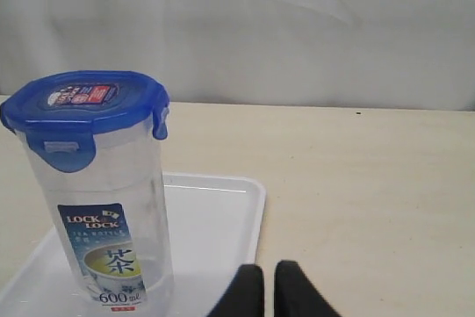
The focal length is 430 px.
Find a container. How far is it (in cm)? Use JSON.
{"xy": [88, 125], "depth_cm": 21.6}
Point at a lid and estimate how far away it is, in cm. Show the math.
Position in the image: (62, 109)
Opposite edges: (27, 136), (161, 85)
Apparent span = √((161 - 27)² + (136 - 85)²) = 143 px
True span ≈ 7.8 cm
Distance = focal length · true span / apparent span = 430 · 7.8 / 143 = 23.5 cm
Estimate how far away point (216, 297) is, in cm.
36.1
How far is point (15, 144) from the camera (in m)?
0.571
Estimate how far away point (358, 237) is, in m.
0.427
